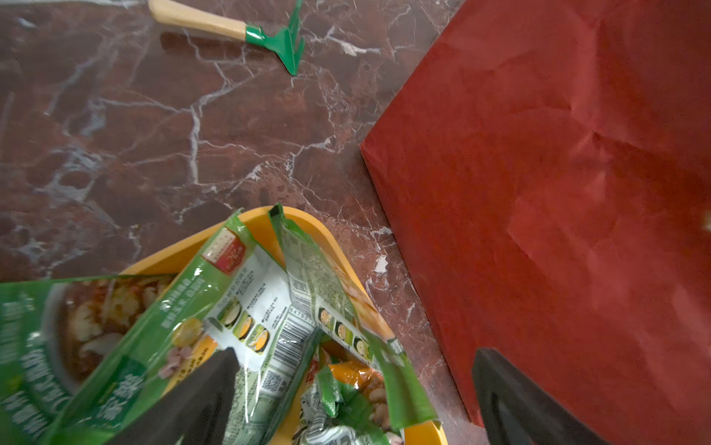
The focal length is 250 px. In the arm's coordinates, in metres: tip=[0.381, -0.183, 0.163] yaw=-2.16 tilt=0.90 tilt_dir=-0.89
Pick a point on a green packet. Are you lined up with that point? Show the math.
Green packet: at (226, 306)
Where the gripper would land, going straight down: (300, 342)
Error right in the image ≈ -0.056 m
Error up in the image ≈ 0.023 m
Image right, in the arm's axes = (cos(yaw), sin(yaw)) = (cos(-2.16), sin(-2.16)) = (-0.556, -0.831)
Image up, in the arm's axes = (-sin(yaw), cos(yaw)) = (0.831, -0.556)
Move = error right * image right + error up * image up = -0.056 * (-0.556, -0.831) + 0.023 * (0.831, -0.556) = (0.050, 0.034) m
Target = tip + move = (0.381, -0.183) + (0.050, 0.034) = (0.431, -0.149) m
Length of the move = sqrt(0.050^2 + 0.034^2) = 0.060 m
Lined up (within 0.02 m)? 0.060 >= 0.02, so no
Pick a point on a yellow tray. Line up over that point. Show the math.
Yellow tray: at (166, 261)
Where the gripper would land, going straight down: (300, 342)
Error right in the image ≈ -0.094 m
Error up in the image ≈ 0.048 m
Image right, in the arm's axes = (cos(yaw), sin(yaw)) = (cos(-2.16), sin(-2.16)) = (-0.556, -0.831)
Image up, in the arm's axes = (-sin(yaw), cos(yaw)) = (0.831, -0.556)
Move = error right * image right + error up * image up = -0.094 * (-0.556, -0.831) + 0.048 * (0.831, -0.556) = (0.092, 0.051) m
Target = tip + move = (0.381, -0.183) + (0.092, 0.051) = (0.473, -0.132) m
Length of the move = sqrt(0.092^2 + 0.051^2) = 0.105 m
Lined up before moving (within 0.02 m)? 0.105 >= 0.02, so no
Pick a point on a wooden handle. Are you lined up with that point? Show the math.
Wooden handle: at (213, 25)
Where the gripper would land, going straight down: (300, 342)
Error right in the image ≈ -0.119 m
Error up in the image ≈ 0.297 m
Image right, in the arm's axes = (cos(yaw), sin(yaw)) = (cos(-2.16), sin(-2.16)) = (-0.556, -0.831)
Image up, in the arm's axes = (-sin(yaw), cos(yaw)) = (0.831, -0.556)
Move = error right * image right + error up * image up = -0.119 * (-0.556, -0.831) + 0.297 * (0.831, -0.556) = (0.313, -0.066) m
Target = tip + move = (0.381, -0.183) + (0.313, -0.066) = (0.694, -0.249) m
Length of the move = sqrt(0.313^2 + (-0.066)^2) = 0.320 m
Lined up (within 0.02 m)? 0.320 >= 0.02, so no
